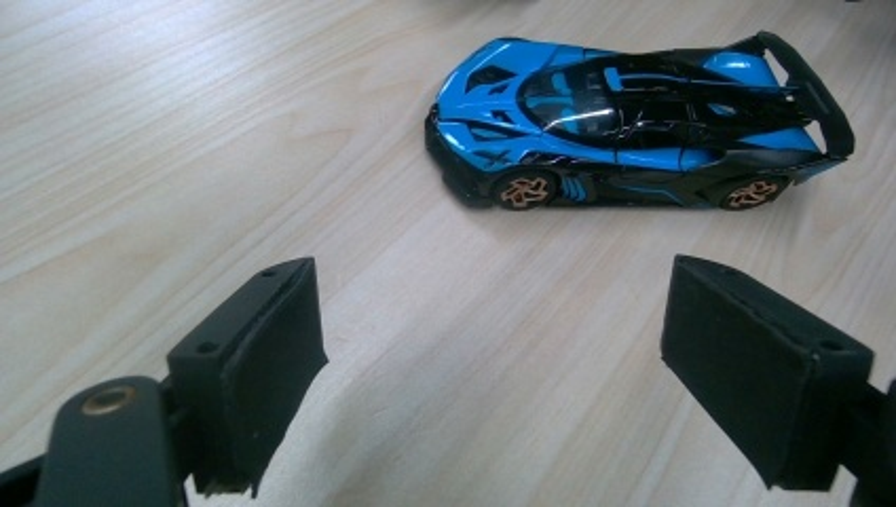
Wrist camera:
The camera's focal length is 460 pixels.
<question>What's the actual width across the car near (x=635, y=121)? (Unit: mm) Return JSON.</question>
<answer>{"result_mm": 56}</answer>
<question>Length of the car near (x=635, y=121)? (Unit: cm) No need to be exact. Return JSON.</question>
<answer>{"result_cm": 15}</answer>
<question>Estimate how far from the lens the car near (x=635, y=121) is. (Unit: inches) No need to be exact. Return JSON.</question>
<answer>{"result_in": 6}</answer>
